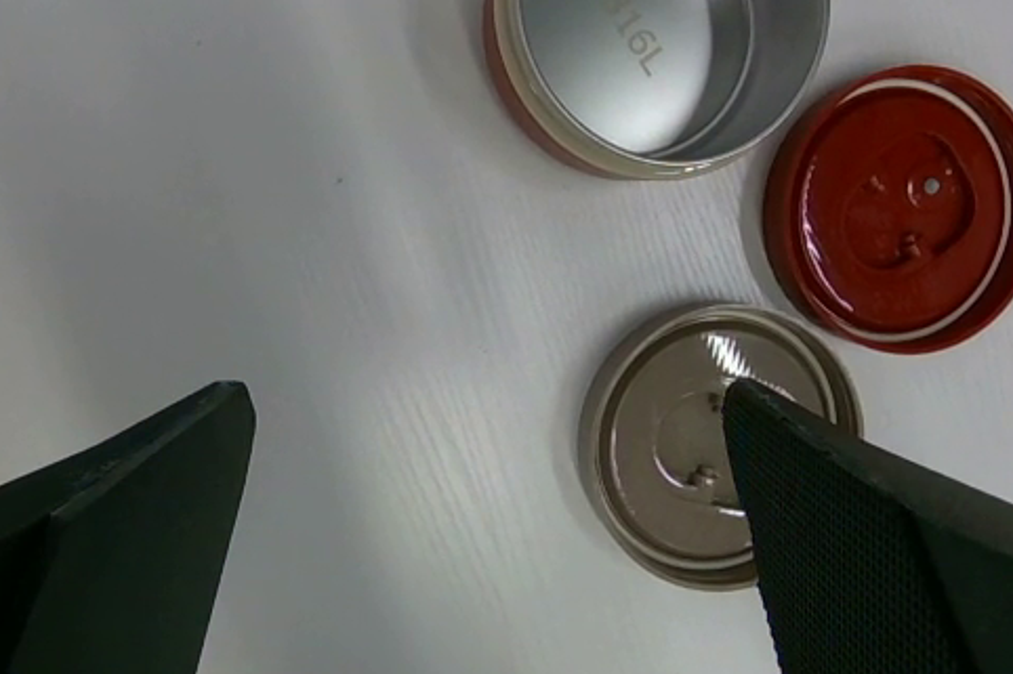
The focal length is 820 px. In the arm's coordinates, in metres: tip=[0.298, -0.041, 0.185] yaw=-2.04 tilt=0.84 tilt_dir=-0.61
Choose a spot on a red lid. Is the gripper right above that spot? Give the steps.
Red lid: pixel (906, 187)
Where the gripper would land: (417, 330)
Gap right in the image ~ 0.203 m
Gap up in the image ~ 0.057 m
Image right, in the arm's axes = (cos(yaw), sin(yaw)) = (cos(-2.04), sin(-2.04)) = (-0.452, -0.892)
Image up, in the arm's axes = (-sin(yaw), cos(yaw)) = (0.892, -0.452)
Move = gap right * image right + gap up * image up = 0.203 * (-0.452, -0.892) + 0.057 * (0.892, -0.452) = (-0.041, -0.207) m
New position = tip + move = (0.298, -0.041) + (-0.041, -0.207) = (0.257, -0.248) m
Length of the move = sqrt((-0.041)**2 + (-0.207)**2) = 0.211 m
Lined up (within 0.02 m)? 0.211 >= 0.02, so no
